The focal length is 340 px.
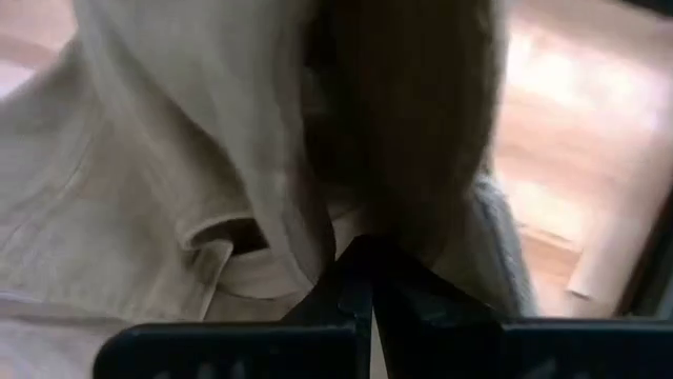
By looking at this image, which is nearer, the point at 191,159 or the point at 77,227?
the point at 191,159

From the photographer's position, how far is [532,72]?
6.65 inches

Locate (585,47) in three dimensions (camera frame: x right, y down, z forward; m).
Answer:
(0.120, -0.070, 0.167)

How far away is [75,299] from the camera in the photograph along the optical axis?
0.550 feet

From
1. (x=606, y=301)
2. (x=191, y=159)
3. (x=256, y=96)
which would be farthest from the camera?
(x=606, y=301)

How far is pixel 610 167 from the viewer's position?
6.61 inches

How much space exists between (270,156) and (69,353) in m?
0.161

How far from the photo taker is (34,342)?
0.575 ft

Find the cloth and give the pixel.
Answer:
(314, 237)

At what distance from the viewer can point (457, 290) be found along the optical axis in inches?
2.71

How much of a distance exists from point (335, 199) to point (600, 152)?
0.134m

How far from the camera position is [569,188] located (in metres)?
0.170

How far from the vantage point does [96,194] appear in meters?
0.170

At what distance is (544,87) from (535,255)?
0.084 metres

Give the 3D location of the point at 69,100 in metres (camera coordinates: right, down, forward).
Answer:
(-0.137, -0.045, 0.170)

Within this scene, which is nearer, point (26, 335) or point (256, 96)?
point (256, 96)

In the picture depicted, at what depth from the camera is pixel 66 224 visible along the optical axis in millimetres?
171

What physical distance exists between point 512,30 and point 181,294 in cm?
20.6
